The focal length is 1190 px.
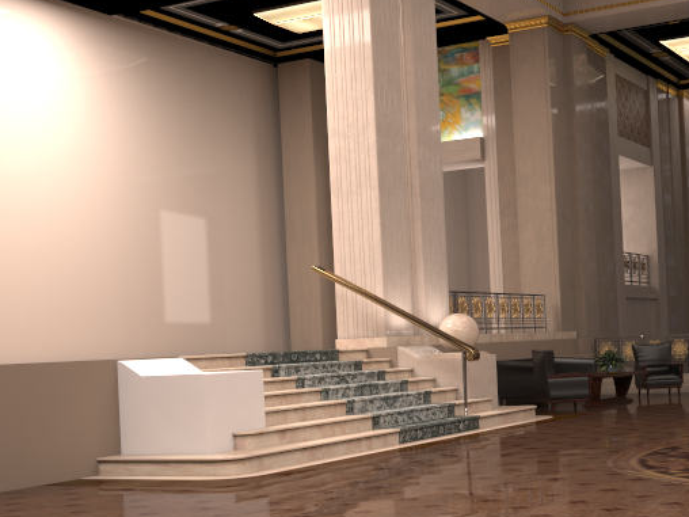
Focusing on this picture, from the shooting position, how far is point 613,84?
22.6 m

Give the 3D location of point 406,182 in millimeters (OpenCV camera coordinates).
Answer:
(824, -996, 15853)

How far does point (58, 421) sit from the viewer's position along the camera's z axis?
9887 millimetres

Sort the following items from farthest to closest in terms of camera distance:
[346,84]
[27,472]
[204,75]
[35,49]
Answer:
[204,75]
[35,49]
[346,84]
[27,472]

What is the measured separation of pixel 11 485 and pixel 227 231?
483 inches

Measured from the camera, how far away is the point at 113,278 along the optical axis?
18998 millimetres

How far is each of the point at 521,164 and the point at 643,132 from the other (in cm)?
531

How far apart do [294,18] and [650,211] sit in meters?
8.98

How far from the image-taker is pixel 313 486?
8439 mm

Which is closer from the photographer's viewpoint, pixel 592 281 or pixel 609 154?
pixel 592 281

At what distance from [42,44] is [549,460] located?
1175cm

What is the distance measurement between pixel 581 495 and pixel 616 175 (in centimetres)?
1608

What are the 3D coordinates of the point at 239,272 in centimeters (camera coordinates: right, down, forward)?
(-185, 26, 2167)

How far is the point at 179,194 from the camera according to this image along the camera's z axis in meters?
20.5

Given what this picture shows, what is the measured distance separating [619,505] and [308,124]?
16.5 metres

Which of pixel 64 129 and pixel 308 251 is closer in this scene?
pixel 64 129

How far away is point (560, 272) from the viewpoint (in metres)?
19.7

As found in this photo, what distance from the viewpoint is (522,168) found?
20.1 m

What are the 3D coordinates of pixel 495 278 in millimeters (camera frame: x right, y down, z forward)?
(2682, 359, 21061)

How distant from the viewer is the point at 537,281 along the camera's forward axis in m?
19.8

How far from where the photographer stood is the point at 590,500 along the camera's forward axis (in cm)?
686

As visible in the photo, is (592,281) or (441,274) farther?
(592,281)

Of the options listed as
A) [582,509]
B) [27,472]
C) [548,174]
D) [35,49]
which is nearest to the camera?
[582,509]
